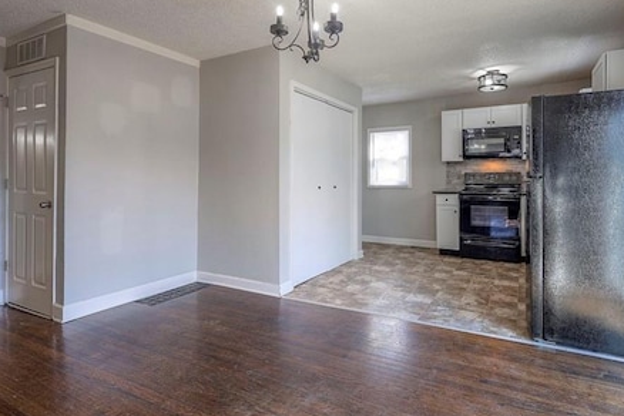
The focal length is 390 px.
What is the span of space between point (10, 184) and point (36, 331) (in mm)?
1507

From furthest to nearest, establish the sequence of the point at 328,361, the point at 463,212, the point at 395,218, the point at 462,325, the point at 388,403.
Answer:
the point at 395,218 > the point at 463,212 > the point at 462,325 > the point at 328,361 > the point at 388,403

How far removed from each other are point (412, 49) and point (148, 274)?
140 inches

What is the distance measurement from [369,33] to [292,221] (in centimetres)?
202

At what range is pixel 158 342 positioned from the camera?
2883mm

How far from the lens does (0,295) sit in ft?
12.5

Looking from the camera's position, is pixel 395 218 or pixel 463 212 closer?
pixel 463 212

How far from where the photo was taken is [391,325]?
10.4 ft

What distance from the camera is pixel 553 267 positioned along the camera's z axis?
2678 mm

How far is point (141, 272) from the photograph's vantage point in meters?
3.91

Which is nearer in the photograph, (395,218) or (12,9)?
(12,9)

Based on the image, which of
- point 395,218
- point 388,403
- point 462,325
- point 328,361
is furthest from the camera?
point 395,218

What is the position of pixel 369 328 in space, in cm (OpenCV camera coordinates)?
(45, 93, 312)

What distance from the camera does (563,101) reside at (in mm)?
2574

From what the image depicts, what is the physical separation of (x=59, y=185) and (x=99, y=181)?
0.30 m

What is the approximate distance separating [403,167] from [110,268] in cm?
486

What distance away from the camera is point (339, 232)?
525 cm

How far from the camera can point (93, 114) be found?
337cm

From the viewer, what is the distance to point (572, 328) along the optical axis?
8.76 feet

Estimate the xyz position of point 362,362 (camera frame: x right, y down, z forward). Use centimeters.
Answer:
(32, 97, 256)

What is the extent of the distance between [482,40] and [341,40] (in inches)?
54.2

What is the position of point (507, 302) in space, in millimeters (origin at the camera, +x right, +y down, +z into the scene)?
(1823, 867, 3668)

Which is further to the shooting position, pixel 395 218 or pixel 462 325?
pixel 395 218
